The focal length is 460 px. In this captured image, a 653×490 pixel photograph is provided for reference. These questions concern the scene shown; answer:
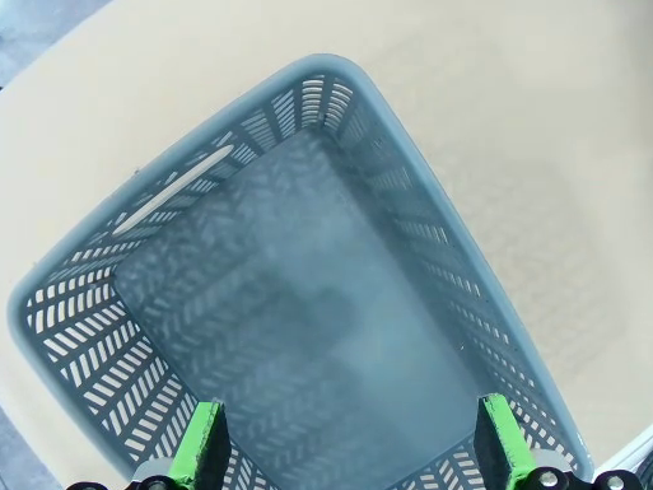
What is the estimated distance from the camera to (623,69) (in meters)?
0.33

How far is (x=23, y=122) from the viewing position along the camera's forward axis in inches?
12.19

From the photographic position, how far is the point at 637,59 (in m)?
0.33

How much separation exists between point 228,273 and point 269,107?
150mm

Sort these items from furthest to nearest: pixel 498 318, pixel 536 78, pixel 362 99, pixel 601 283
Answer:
1. pixel 601 283
2. pixel 536 78
3. pixel 498 318
4. pixel 362 99

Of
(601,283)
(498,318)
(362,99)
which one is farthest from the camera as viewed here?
(601,283)

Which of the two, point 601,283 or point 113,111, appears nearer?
point 113,111

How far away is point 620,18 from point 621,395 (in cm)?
35.7

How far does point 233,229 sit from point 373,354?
0.14 metres

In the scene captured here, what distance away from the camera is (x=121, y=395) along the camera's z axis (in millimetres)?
255

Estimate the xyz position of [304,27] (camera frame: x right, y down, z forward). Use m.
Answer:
(-0.017, -0.161, 0.314)

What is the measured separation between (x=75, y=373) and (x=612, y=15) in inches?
19.54

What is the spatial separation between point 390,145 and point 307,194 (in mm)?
120

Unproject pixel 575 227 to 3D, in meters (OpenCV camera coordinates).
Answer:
(0.205, -0.016, 0.341)

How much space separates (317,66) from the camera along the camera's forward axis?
196mm

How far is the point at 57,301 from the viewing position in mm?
246

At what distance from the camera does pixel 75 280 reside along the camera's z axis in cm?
26.3

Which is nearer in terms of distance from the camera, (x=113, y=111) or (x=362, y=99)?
(x=362, y=99)

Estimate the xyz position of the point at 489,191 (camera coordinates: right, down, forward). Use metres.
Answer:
(0.124, -0.041, 0.334)

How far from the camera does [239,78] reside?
31.6 centimetres

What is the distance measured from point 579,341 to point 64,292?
401 millimetres

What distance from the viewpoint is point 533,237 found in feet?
1.12
